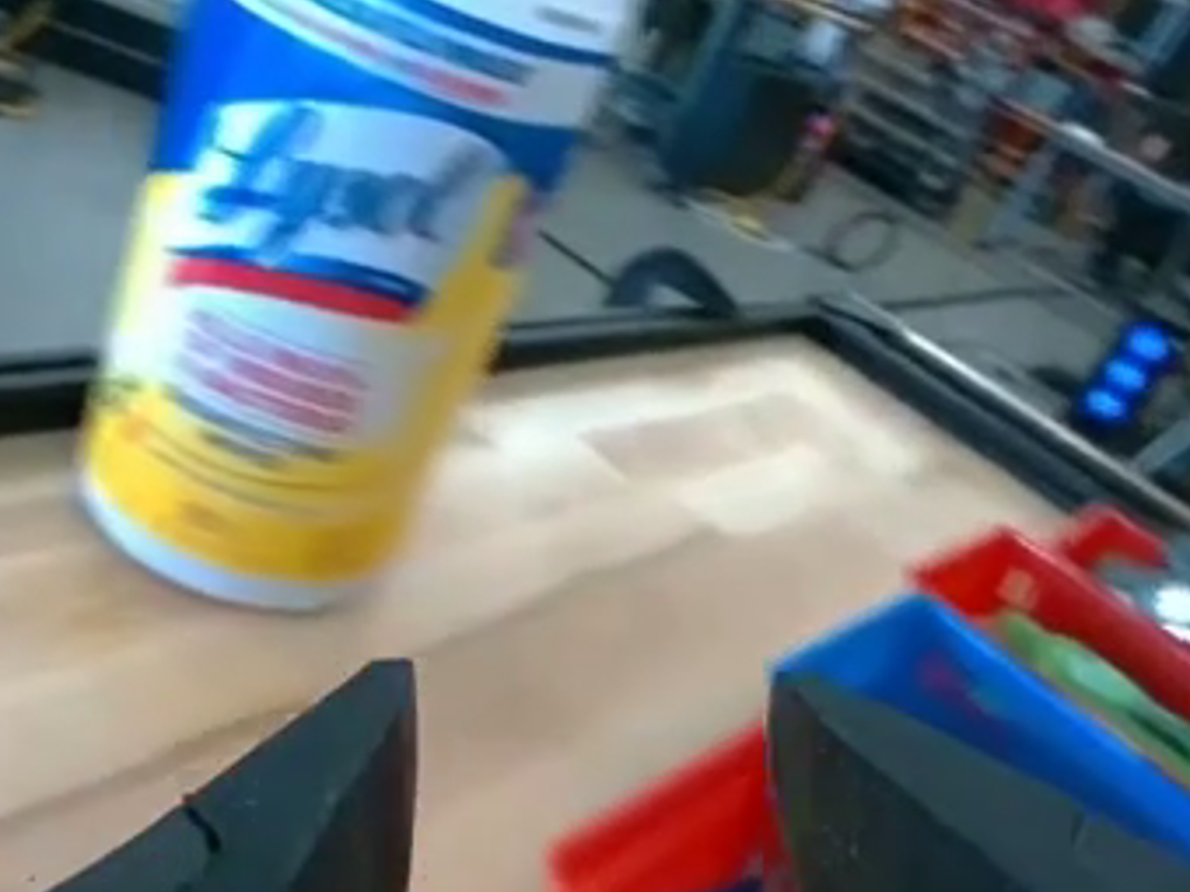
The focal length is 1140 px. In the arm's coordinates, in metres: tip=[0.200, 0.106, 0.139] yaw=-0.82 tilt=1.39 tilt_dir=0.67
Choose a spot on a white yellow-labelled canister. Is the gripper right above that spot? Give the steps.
White yellow-labelled canister: pixel (344, 225)
Going straight down, the gripper lands: below the image
Offset right in the image: about -0.040 m
Offset up in the image: about 0.211 m
Image right, in the arm's axes = (cos(yaw), sin(yaw)) = (cos(-0.82), sin(-0.82)) = (0.682, -0.731)
Image up, in the arm's axes = (-sin(yaw), cos(yaw)) = (0.731, 0.682)
Move = offset right * image right + offset up * image up = -0.040 * (0.682, -0.731) + 0.211 * (0.731, 0.682) = (0.127, 0.173) m
Goal = tip + move = (0.200, 0.106) + (0.127, 0.173) = (0.327, 0.279) m
Length of the move = sqrt(0.127^2 + 0.173^2) = 0.215 m
Lined up (within 0.02 m)? 0.215 >= 0.02, so no
